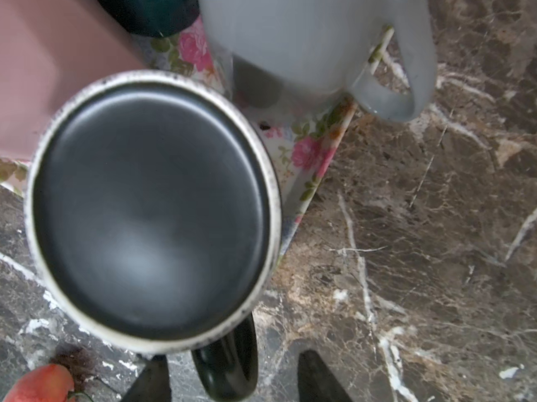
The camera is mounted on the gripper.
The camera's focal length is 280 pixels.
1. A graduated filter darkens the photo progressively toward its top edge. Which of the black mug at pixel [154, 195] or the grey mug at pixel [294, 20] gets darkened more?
The grey mug
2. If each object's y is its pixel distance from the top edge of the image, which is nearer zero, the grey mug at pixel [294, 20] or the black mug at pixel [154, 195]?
The grey mug
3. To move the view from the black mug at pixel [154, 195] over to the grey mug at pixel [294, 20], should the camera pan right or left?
Right
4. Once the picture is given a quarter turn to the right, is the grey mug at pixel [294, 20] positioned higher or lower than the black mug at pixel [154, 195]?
Lower
